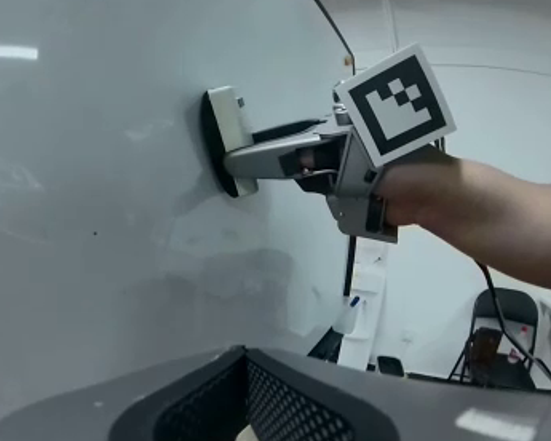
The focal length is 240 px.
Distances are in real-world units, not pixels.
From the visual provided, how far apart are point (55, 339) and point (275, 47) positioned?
0.457 metres

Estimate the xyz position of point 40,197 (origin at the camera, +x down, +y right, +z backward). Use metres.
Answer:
(-0.017, -0.153, -0.114)

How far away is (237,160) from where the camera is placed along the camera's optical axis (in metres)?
0.217

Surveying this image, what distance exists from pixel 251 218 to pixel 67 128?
0.763 feet

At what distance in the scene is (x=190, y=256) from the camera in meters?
0.235

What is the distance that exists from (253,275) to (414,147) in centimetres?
25.4

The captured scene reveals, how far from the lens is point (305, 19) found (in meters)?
0.436

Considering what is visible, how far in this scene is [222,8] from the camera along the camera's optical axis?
238 mm

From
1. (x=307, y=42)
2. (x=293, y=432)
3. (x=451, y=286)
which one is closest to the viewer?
(x=293, y=432)

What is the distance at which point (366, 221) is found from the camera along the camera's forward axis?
21.6 centimetres

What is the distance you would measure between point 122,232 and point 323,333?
0.678 metres

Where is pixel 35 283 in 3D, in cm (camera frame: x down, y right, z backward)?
(4.3, -16.0, -11.2)

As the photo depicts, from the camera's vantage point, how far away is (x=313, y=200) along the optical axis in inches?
19.95

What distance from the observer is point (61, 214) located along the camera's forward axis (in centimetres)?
12.7

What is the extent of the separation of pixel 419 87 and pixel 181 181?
0.208m

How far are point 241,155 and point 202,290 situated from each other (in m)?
0.151

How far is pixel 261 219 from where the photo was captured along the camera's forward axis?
341 millimetres

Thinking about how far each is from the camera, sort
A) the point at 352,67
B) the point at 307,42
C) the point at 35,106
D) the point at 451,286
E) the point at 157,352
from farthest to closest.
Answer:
the point at 451,286
the point at 352,67
the point at 307,42
the point at 157,352
the point at 35,106

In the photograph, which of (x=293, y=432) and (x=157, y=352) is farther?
(x=157, y=352)

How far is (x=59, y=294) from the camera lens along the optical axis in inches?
4.99

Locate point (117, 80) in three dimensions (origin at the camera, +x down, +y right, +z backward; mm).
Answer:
(-114, -121, -151)

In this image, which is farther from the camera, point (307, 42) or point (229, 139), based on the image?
point (307, 42)

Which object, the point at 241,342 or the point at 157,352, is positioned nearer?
the point at 157,352
